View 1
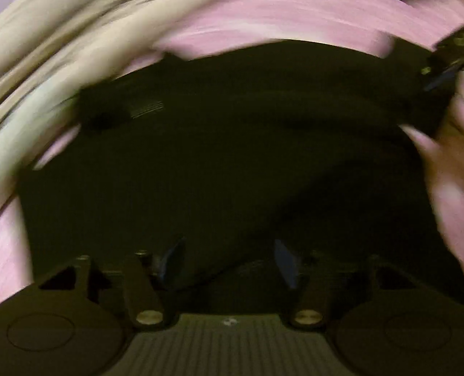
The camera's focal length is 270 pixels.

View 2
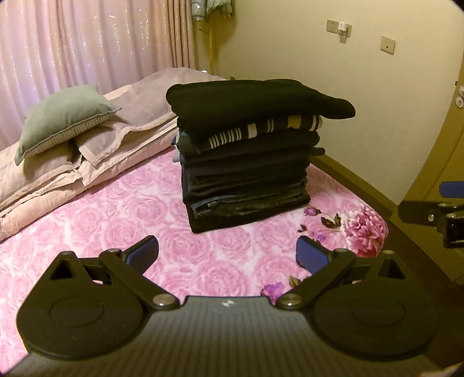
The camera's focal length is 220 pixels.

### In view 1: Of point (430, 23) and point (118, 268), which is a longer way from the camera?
Of the two, point (430, 23) and point (118, 268), the farther is point (430, 23).

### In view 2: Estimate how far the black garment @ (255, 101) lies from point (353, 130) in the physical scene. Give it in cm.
As the crow flies, point (353, 130) to the black garment @ (255, 101) is 129.2cm.

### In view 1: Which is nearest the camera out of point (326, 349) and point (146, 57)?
Between point (326, 349) and point (146, 57), the lens is nearest to point (326, 349).

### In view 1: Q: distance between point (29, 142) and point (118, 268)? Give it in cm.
As the crow flies, point (29, 142) to point (118, 268) is 34.1cm.

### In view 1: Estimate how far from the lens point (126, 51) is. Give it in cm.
Point (126, 51) lies at roughly 35.9cm from the camera.

